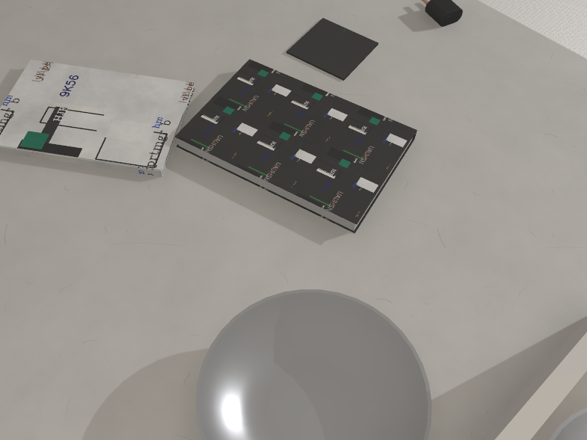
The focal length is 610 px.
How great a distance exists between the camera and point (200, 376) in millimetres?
467

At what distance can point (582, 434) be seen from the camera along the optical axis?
0.469 m

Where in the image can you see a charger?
(443,10)

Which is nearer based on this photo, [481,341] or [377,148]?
[481,341]

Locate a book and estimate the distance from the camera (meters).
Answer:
[298, 143], 0.642 meters

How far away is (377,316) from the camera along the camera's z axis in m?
0.505

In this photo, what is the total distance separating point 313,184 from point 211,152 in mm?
112

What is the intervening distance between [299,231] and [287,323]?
0.110m

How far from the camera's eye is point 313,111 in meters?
0.670

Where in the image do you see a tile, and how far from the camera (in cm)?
[333, 48], 75.4 cm

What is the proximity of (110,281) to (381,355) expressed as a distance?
253mm

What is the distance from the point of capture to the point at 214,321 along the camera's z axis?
1.763 ft

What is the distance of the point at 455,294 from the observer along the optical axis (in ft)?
1.845

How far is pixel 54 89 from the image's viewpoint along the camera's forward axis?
0.683 m

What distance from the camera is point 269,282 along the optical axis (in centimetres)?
56.2

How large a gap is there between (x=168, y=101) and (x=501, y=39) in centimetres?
43.3

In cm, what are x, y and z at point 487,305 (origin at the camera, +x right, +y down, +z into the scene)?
(17.9, 7.9, 55.7)

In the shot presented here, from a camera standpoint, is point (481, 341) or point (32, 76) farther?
point (32, 76)

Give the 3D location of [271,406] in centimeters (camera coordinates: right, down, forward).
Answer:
(-1.8, 15.1, 49.1)

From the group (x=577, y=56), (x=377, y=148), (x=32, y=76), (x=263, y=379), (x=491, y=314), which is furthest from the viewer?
(x=577, y=56)
